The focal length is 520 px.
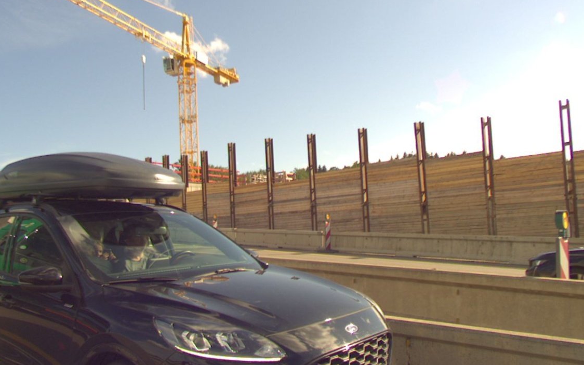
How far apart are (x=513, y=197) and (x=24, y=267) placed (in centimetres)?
2266

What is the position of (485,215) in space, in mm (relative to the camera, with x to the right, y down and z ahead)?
(8609, 1475, 24063)

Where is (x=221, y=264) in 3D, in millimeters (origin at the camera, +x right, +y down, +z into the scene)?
(-622, 692, 4454)

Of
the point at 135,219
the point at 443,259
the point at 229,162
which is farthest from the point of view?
the point at 229,162

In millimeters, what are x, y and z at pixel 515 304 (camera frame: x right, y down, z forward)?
(2389, 1287, 5765)

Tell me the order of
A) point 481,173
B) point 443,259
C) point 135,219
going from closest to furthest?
point 135,219, point 443,259, point 481,173

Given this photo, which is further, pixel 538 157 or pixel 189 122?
pixel 189 122

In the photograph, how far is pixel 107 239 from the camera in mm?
4805

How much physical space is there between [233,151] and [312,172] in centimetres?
630

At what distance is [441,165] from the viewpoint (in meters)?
25.3

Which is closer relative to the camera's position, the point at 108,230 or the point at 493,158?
the point at 108,230

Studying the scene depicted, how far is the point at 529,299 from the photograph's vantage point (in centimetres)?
563

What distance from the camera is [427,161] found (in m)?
25.7

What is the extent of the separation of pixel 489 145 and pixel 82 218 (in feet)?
74.3

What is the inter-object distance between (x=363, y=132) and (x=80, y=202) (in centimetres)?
2426

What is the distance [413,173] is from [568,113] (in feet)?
22.3

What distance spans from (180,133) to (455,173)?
57.8 meters

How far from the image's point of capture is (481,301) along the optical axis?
6.02 m

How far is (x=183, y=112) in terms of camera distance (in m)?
76.1

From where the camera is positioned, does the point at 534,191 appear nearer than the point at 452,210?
Yes

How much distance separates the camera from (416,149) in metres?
26.2

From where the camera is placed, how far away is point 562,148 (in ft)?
73.6

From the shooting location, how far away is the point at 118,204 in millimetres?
4989
